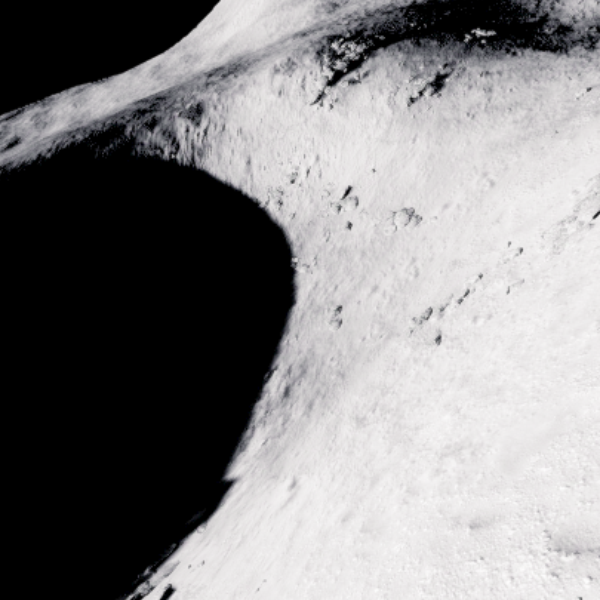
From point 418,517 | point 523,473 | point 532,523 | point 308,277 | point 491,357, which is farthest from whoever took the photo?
point 308,277

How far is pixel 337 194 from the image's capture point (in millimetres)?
48461

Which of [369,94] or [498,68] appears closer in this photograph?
[498,68]

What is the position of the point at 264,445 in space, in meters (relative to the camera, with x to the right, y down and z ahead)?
(-1.73, 7.33, 23.96)

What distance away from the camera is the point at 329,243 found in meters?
44.0

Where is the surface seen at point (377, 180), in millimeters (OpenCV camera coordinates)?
(7489, -11493, 45225)

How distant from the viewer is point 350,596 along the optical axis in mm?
7058

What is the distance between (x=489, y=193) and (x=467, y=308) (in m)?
13.7

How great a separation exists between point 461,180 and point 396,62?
25.0 meters

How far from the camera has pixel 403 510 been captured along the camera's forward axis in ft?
27.7

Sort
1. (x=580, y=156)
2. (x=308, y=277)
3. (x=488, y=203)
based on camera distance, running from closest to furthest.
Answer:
(x=580, y=156)
(x=488, y=203)
(x=308, y=277)

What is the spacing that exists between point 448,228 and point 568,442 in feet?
88.8

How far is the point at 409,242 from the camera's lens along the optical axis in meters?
34.5

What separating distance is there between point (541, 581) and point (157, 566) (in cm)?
1749

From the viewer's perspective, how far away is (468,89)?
147 ft

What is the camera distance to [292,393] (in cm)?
2767

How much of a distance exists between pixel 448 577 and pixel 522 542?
1.07 meters

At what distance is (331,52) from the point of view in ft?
195

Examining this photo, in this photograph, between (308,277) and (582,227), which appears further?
(308,277)

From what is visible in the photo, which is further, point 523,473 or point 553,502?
point 523,473

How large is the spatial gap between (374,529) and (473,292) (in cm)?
1472

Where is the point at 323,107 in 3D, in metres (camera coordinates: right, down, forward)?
(2.91, -22.34, 55.31)

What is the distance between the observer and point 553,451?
20.0ft
